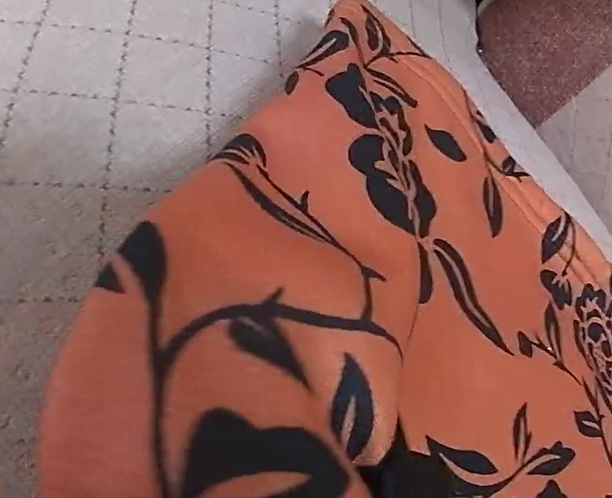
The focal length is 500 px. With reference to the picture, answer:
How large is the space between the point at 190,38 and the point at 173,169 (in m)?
0.060

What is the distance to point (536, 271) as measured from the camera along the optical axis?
0.218 m

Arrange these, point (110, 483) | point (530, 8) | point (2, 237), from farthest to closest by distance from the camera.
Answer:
point (530, 8) → point (2, 237) → point (110, 483)

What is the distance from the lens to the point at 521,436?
16.3 centimetres

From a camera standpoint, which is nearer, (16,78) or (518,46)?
(16,78)

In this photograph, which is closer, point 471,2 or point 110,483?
point 110,483

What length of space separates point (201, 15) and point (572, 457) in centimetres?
23.4

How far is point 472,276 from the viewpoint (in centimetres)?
18.4

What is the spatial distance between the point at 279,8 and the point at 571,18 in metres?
0.268

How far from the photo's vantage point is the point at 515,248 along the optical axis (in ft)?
0.699

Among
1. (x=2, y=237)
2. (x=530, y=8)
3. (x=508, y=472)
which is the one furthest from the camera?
(x=530, y=8)

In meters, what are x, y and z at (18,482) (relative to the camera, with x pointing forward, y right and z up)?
(0.079, -0.058, -0.046)

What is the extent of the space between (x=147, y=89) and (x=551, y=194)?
254 mm

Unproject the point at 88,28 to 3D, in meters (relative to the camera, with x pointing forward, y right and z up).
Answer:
(0.141, -0.072, 0.073)

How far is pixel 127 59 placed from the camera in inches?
5.69

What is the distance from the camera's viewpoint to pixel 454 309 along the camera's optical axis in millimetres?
170

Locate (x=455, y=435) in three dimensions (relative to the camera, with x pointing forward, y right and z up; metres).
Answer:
(0.146, 0.048, -0.059)

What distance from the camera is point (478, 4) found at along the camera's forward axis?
373mm

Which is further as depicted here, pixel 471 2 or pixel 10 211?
pixel 471 2

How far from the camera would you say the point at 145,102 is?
0.461 feet

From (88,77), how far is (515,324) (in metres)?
0.181

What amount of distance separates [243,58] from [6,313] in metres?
0.123

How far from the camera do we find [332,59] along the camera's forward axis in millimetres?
164
